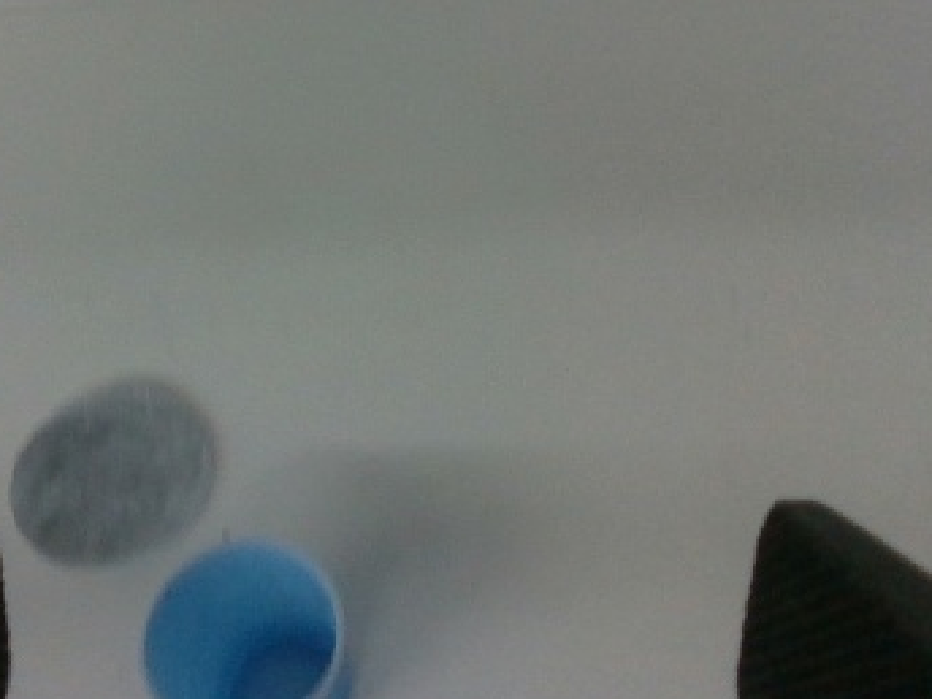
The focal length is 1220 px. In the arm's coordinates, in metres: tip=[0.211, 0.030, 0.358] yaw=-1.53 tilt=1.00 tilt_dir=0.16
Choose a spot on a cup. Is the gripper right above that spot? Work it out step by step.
Cup: at (245, 648)
Spot straight below the gripper: below the image
Error right in the image ≈ -0.093 m
Error up in the image ≈ 0.118 m
Image right, in the arm's axes = (cos(yaw), sin(yaw)) = (cos(-1.53), sin(-1.53)) = (0.041, -0.999)
Image up, in the arm's axes = (-sin(yaw), cos(yaw)) = (0.999, 0.041)
Move = error right · image right + error up · image up = -0.093 · (0.041, -0.999) + 0.118 · (0.999, 0.041) = (0.114, 0.098) m
New position = tip + move = (0.211, 0.030) + (0.114, 0.098) = (0.325, 0.128) m
Length of the move = √(0.114² + 0.098²) = 0.150 m
Lined up (within 0.02 m)? 0.150 ≥ 0.02, so no
